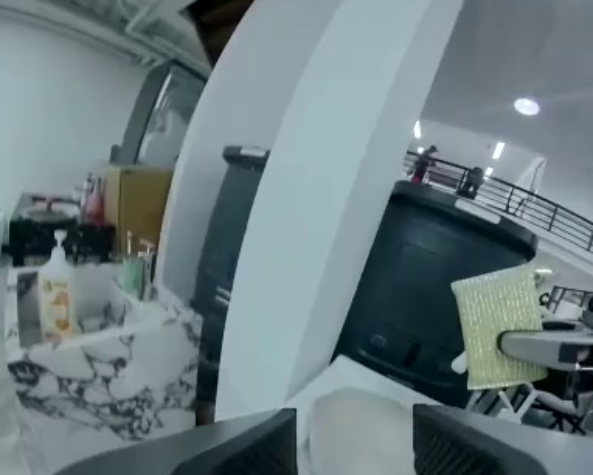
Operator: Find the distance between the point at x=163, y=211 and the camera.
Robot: Maybe 127.7 cm.
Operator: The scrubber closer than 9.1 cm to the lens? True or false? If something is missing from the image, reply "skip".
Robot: false
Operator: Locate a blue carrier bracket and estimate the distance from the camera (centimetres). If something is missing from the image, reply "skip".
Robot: skip
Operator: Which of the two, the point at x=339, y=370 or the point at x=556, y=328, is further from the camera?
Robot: The point at x=339, y=370 sits farther back.
